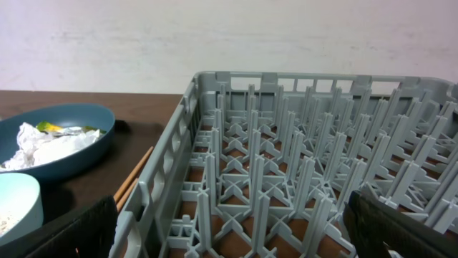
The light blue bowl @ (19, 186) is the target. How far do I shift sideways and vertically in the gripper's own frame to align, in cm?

left: 25.1 and down: 10.9

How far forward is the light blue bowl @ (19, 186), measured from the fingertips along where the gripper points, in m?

0.149

